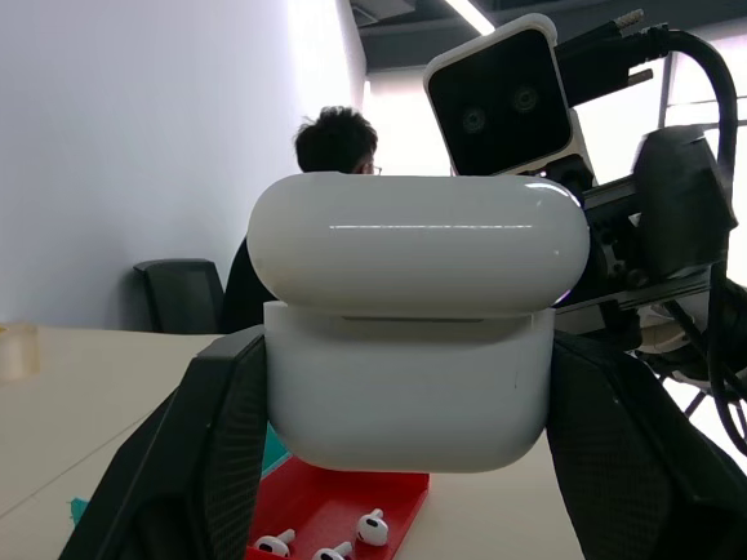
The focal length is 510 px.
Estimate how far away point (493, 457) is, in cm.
8.5
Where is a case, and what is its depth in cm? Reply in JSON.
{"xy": [409, 386], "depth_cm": 8.5}
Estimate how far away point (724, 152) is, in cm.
15.2
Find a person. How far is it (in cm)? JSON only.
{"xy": [333, 142], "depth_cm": 106.7}
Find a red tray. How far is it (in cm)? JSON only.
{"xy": [346, 509], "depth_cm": 33.8}
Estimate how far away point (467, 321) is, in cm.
8.5
